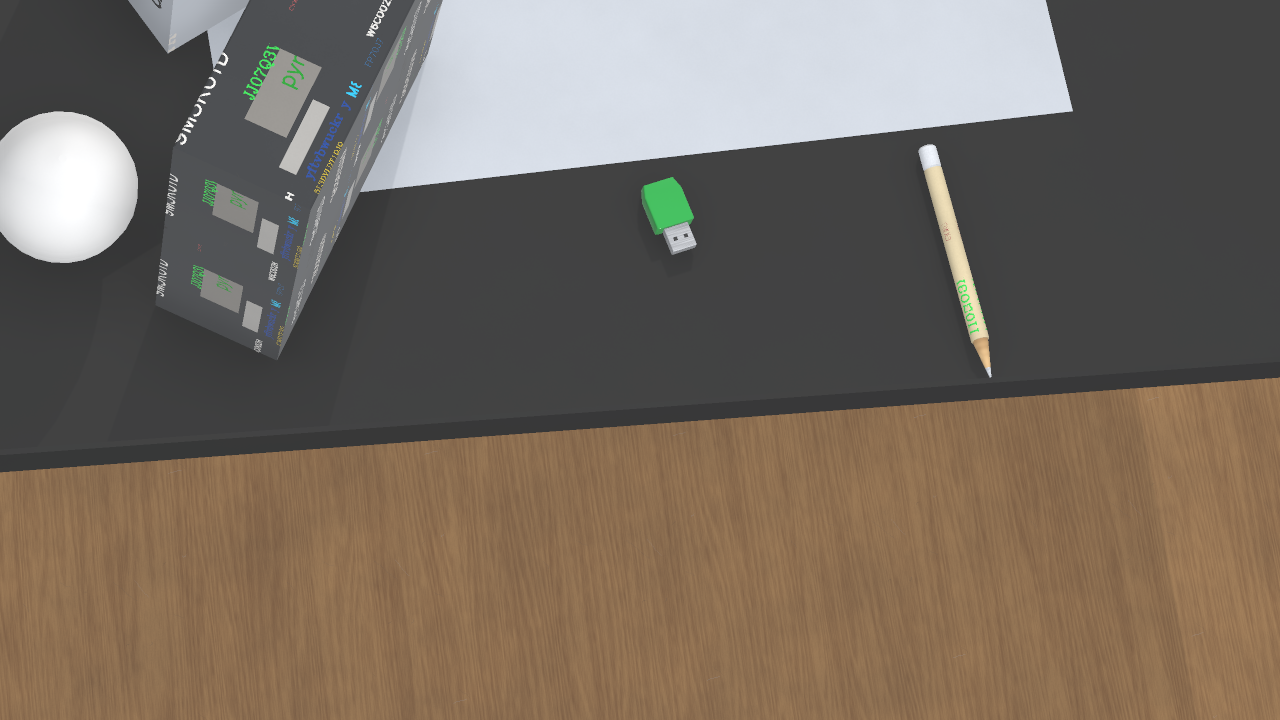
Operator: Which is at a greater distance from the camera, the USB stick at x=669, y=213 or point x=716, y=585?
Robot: point x=716, y=585
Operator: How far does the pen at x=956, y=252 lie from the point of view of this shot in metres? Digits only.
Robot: 1.57
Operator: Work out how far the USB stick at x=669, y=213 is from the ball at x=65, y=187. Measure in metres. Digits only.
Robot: 0.28
